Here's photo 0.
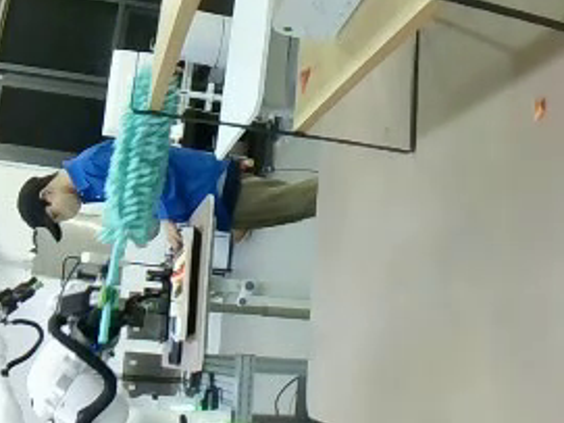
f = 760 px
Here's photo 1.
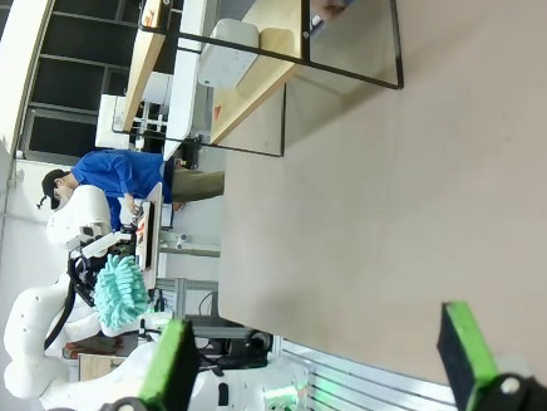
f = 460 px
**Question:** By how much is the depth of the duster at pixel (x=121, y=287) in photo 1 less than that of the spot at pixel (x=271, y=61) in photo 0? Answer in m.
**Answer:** 1.2 metres

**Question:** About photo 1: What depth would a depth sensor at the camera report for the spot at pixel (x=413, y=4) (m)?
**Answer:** 0.6 metres

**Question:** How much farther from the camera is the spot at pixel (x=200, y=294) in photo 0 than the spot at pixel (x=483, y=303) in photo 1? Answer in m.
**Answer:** 2.0 metres

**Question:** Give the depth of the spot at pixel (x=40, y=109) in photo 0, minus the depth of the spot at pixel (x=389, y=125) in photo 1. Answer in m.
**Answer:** 5.1 metres

